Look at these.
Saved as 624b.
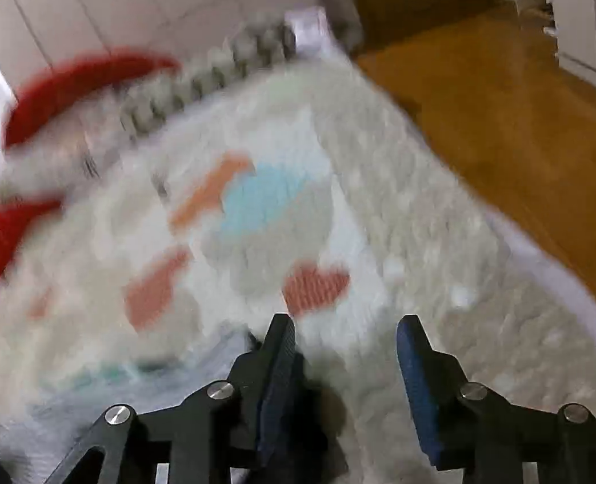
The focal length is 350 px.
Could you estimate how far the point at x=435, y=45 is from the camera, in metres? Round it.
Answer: 1.73
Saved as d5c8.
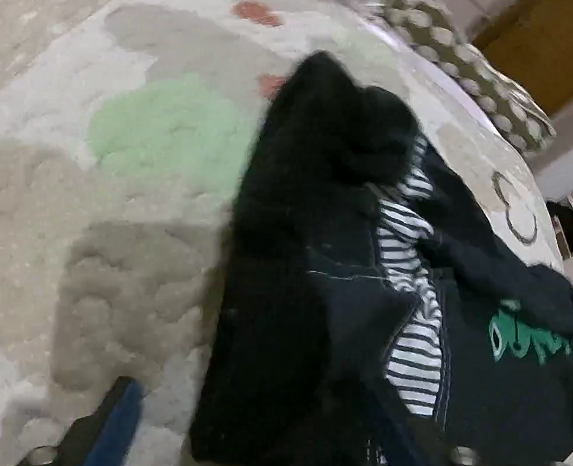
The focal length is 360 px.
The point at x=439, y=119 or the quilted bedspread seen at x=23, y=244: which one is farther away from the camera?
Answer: point at x=439, y=119
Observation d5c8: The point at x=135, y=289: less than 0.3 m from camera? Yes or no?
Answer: Yes
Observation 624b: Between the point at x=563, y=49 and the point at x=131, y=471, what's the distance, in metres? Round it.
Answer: 1.67
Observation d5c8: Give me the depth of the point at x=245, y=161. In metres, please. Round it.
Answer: 0.18
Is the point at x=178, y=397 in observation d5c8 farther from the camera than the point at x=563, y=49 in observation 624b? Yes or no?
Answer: No
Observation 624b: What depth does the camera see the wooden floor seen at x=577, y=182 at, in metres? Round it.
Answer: 0.76
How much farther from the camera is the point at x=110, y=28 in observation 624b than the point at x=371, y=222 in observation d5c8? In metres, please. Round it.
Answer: 1.49
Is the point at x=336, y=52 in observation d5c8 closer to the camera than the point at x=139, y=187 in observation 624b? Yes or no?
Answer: Yes
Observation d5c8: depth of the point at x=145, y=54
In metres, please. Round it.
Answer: 0.18
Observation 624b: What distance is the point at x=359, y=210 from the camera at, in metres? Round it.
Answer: 0.26
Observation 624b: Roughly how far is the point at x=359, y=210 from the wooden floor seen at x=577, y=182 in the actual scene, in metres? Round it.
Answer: 0.91
